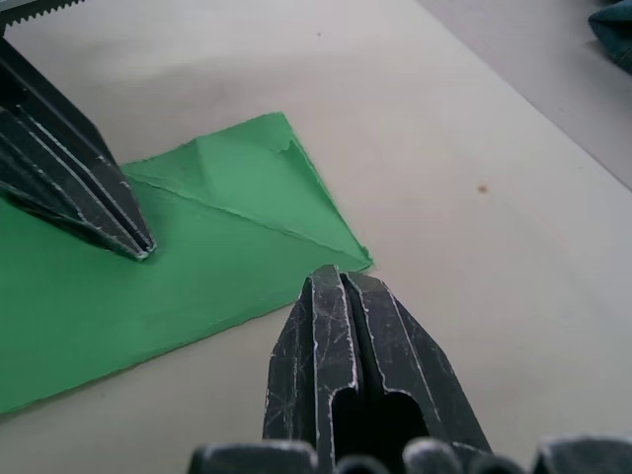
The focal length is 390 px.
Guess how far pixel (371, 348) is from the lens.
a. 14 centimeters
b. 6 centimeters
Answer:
b. 6 centimeters
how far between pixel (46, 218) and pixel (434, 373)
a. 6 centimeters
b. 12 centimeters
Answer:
b. 12 centimeters
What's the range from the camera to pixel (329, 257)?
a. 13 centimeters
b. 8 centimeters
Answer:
a. 13 centimeters
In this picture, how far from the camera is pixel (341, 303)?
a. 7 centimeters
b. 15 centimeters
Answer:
a. 7 centimeters
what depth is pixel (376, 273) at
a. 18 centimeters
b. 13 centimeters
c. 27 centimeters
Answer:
b. 13 centimeters
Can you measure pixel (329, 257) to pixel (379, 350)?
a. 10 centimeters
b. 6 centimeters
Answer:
b. 6 centimeters
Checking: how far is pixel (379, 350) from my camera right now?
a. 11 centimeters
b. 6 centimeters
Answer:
b. 6 centimeters
